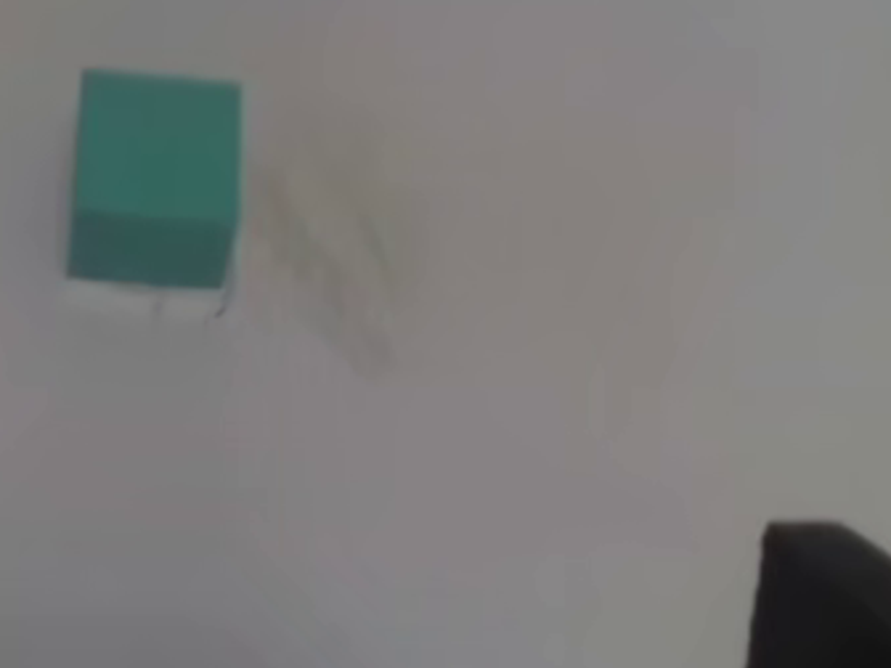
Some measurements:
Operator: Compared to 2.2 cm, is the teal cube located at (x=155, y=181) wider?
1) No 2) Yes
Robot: 2) Yes
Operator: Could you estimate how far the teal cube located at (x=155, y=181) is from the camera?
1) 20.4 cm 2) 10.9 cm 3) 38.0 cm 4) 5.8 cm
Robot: 3) 38.0 cm
